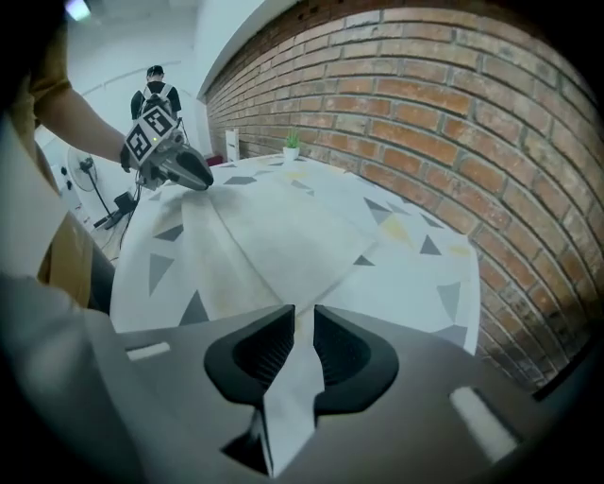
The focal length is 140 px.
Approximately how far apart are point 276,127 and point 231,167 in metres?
0.354

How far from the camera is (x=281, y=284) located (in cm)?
14.7

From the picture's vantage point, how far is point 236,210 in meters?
0.245

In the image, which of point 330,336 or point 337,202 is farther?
point 337,202

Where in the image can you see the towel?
(275,235)

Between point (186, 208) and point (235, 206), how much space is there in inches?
4.48

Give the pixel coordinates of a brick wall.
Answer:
[444,113]

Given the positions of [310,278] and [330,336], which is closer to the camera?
[330,336]

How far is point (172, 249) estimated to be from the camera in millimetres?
165

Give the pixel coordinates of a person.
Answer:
(155, 91)

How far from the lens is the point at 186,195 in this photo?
28.7 cm

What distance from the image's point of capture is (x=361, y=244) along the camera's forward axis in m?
0.201

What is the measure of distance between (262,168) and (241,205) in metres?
0.242

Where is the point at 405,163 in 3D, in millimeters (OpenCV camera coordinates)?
(258, -188, 292)

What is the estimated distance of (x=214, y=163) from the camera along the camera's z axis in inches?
59.58

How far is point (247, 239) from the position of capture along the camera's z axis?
7.56 inches

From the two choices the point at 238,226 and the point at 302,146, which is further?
the point at 302,146

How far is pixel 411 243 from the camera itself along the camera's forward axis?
0.210m

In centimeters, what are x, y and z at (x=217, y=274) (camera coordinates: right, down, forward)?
(-10.0, 4.3, 14.7)

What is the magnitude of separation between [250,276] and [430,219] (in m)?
0.400
